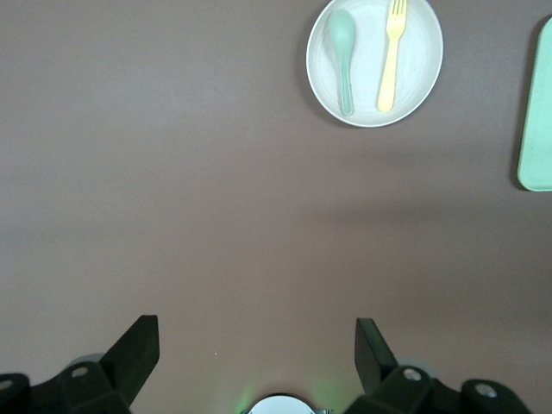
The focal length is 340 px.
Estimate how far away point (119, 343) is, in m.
0.126
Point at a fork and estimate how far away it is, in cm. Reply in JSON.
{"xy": [388, 90], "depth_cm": 51.4}
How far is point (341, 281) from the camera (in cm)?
60.9
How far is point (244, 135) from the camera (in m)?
0.550
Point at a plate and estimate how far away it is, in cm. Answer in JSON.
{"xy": [420, 43], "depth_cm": 49.9}
